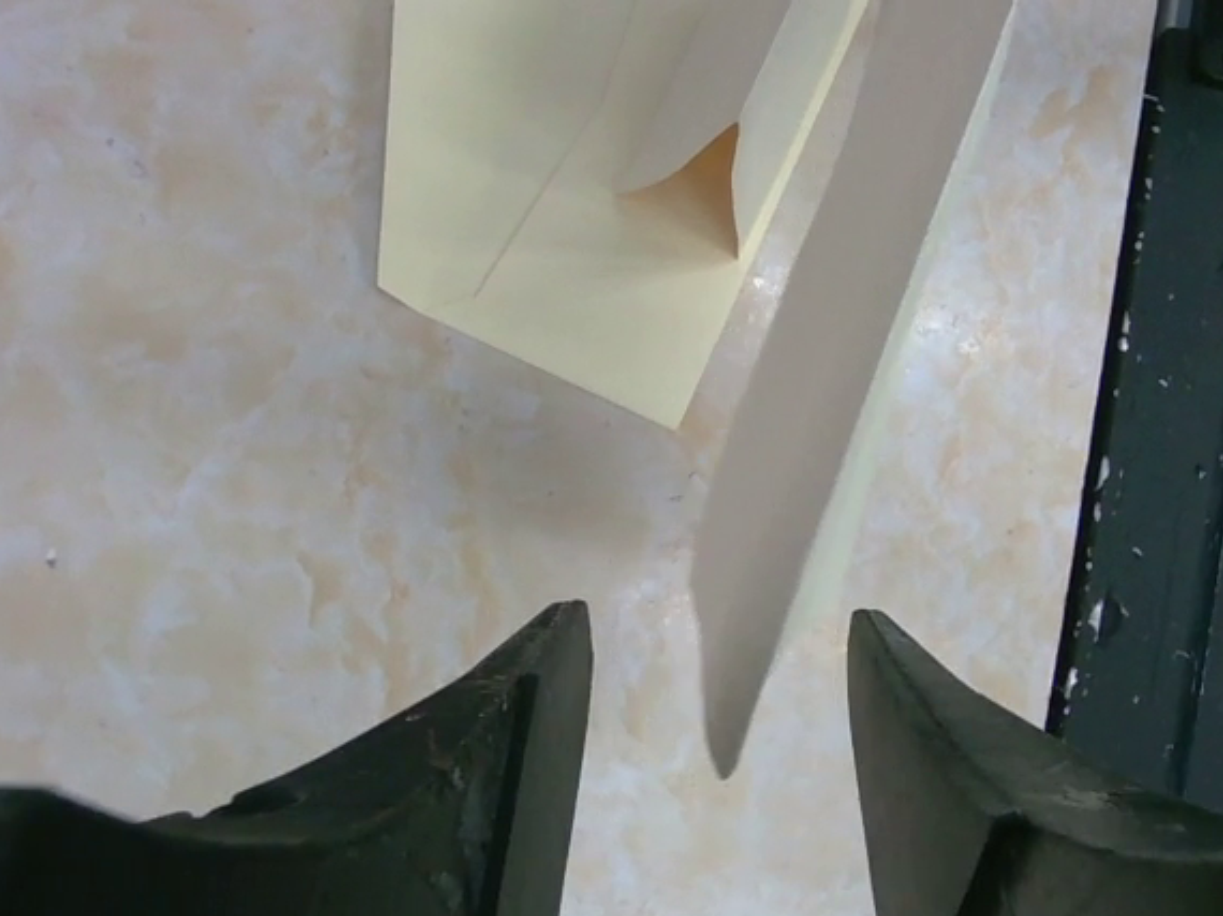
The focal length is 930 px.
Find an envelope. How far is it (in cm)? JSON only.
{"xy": [599, 119], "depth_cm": 37.3}
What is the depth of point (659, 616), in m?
0.372
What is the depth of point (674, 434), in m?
0.375
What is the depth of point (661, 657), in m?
0.371
